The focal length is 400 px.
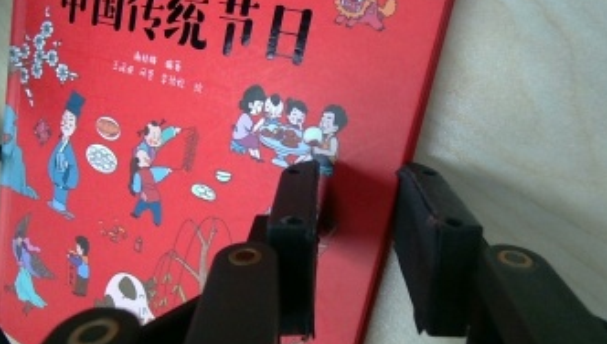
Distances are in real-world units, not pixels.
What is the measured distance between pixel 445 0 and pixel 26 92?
0.170m

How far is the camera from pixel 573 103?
0.093 metres

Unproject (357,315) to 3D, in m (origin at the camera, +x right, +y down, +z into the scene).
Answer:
(0.014, 0.037, 0.104)

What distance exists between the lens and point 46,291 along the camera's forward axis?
0.585 feet

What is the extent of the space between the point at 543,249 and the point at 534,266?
0.139ft

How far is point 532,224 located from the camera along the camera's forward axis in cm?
10.0

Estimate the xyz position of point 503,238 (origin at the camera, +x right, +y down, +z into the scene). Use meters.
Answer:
(0.053, 0.018, 0.103)

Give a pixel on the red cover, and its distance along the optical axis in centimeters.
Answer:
[187,127], 12.3 centimeters

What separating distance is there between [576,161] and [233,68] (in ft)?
0.299

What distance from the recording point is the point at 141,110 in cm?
13.4

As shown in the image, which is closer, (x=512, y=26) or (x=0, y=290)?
(x=512, y=26)

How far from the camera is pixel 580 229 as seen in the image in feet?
0.311

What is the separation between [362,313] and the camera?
0.104 metres

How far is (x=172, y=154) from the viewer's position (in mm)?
129

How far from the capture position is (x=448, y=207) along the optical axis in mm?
73

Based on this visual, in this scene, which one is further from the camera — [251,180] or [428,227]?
[251,180]

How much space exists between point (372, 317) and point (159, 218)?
7.7cm

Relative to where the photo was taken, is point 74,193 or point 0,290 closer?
point 74,193
